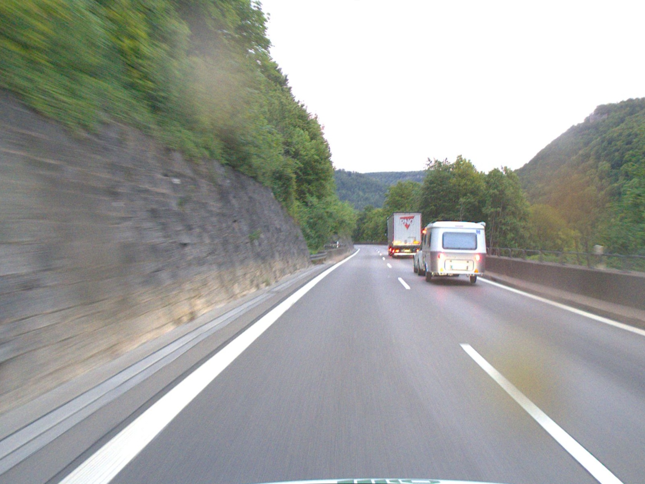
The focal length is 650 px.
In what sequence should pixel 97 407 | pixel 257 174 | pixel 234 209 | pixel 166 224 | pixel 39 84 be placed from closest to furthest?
pixel 97 407, pixel 39 84, pixel 166 224, pixel 234 209, pixel 257 174

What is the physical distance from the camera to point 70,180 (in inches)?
351

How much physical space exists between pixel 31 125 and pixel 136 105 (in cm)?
501

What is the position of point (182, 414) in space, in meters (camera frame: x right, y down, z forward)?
(-1.22, 1.42, 5.72)

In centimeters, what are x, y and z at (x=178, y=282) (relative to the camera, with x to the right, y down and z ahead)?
(-263, 72, 1208)

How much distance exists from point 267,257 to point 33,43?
1525cm

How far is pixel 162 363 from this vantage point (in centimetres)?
822

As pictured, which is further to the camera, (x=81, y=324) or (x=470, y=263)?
(x=470, y=263)

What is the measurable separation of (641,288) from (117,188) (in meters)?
11.0

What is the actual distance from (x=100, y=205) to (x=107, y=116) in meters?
2.60

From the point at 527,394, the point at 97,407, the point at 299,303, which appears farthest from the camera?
the point at 299,303

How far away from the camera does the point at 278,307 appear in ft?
47.6

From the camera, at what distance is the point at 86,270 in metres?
8.37

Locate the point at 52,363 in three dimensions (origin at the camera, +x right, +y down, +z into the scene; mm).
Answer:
(-2761, 1181, 6811)

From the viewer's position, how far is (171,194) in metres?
13.9

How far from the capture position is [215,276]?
15033 mm

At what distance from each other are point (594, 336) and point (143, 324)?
23.8ft

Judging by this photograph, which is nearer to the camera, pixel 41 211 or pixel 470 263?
pixel 41 211

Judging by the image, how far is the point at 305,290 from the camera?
19477mm

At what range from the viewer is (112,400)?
625 centimetres

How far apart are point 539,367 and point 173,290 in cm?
651

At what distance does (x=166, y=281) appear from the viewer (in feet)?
37.2

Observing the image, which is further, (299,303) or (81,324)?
(299,303)
